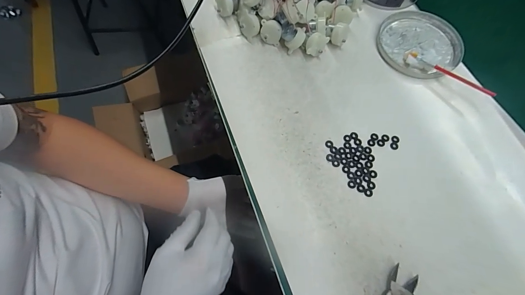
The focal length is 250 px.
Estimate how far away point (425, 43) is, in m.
0.392
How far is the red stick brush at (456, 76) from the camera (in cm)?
37.2
